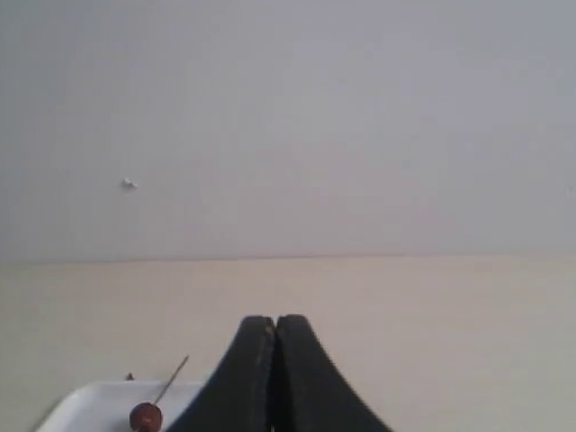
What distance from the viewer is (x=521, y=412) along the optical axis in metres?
0.444

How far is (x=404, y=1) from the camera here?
578mm

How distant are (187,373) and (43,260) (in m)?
0.436

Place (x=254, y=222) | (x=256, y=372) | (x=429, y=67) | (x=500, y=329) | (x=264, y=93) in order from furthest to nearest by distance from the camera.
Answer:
(x=254, y=222), (x=264, y=93), (x=429, y=67), (x=500, y=329), (x=256, y=372)

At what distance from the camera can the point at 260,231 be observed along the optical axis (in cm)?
74.5

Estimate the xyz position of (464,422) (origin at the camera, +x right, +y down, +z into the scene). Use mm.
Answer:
(135, 158, 442)

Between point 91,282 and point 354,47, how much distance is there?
17.83 inches

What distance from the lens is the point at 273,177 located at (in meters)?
0.704

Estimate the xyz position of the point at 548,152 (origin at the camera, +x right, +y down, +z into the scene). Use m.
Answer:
(0.280, -0.069, 0.613)

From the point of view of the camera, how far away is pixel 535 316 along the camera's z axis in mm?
554

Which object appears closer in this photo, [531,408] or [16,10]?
[531,408]

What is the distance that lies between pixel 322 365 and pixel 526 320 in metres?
0.513

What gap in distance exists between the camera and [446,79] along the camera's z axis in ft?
1.978

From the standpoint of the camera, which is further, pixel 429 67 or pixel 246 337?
pixel 429 67

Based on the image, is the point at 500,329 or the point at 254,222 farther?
the point at 254,222

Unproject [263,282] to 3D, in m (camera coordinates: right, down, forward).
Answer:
(-0.030, 0.082, 0.685)

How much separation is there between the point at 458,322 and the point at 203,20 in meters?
0.429

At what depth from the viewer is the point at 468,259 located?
0.676 m

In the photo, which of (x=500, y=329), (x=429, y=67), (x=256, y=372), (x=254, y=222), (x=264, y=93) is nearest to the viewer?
(x=256, y=372)

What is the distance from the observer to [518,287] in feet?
1.984

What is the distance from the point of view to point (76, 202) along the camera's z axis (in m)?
0.797

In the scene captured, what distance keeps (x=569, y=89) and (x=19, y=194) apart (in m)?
0.727

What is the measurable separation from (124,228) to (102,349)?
0.795 ft
